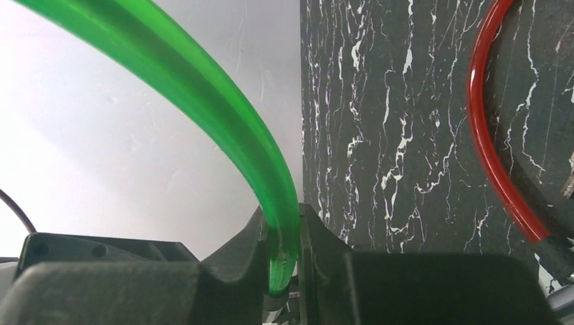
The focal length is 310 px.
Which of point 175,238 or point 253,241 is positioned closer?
point 253,241

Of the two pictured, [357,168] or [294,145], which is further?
[294,145]

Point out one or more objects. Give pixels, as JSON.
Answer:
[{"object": "green cable", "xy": [223, 116]}]

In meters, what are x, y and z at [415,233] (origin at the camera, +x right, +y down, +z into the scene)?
(0.157, 0.086, 0.374)

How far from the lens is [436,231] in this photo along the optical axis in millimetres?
337

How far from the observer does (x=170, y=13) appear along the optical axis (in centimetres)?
65.9

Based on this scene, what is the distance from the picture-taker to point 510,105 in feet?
0.793

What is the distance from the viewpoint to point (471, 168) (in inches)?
11.20

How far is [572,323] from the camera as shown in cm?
20.9

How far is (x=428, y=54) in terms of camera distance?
1.055 ft

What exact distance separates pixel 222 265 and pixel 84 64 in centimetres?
72.7

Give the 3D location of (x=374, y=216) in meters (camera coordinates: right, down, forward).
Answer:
(0.132, 0.082, 0.464)

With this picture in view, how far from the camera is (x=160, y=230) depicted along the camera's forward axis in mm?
791

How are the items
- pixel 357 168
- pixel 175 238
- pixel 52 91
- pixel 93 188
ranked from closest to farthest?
pixel 357 168 < pixel 52 91 < pixel 93 188 < pixel 175 238

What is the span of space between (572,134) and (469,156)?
0.085 m

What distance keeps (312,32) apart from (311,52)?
0.128 feet

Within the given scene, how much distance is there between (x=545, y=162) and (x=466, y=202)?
0.279 feet

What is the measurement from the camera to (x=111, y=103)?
0.678 m
